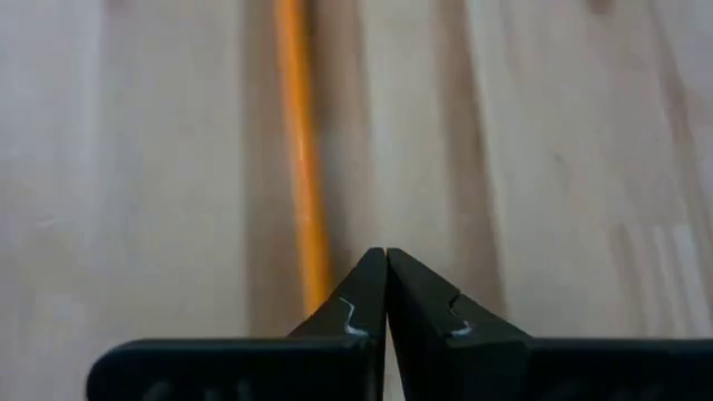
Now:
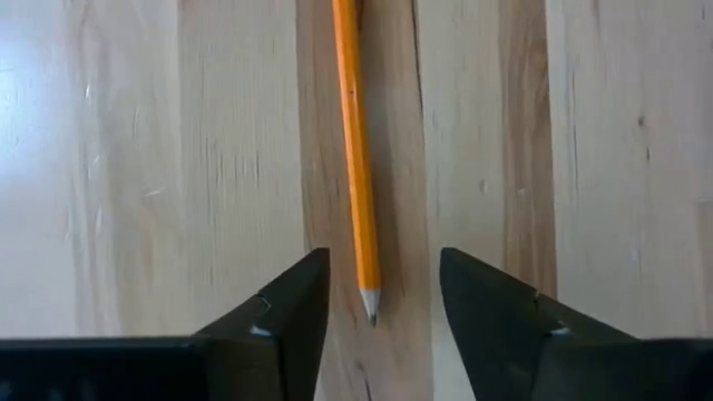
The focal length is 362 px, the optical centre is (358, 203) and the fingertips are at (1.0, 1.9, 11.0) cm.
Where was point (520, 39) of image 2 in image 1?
[453, 84]
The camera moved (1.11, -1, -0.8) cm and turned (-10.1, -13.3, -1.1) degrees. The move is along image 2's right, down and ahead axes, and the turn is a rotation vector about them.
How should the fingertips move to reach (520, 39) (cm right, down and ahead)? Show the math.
In image 1: (453, 84)
Lens distortion: small
Without the rotation = (453, 84) rotated by (10.1, 13.3, 1.1) degrees = (567, -6)
Shift in x = 567 - 520 = 47 px
Pixels from centre = 567 - 358 = 209 px
Depth = (focal length · move right - pixels from centre · move ahead) / shift = (362 · 1.11 - 209 · (-0.8)) / 47 = (401.82 - (-167.2)) / 47 = 569.02 / 47 = 12.1 cm
Right of the camera = (x - centre x) · depth / focal length = (520 - 358) · 12.1 / 362 = 5.4 cm
Down from the camera = (y - centre y) · depth / focal length = (39 - 203) · 12.1 / 362 = -5.5 cm
From the fingertips = (right, down, depth) - fingertips = (5.4, -5.5, 12.1) - (1.0, 1.9, 11.0) = (4.4, -7.4, 1.1) cm
If I closed now, would that point be between the fingertips? no
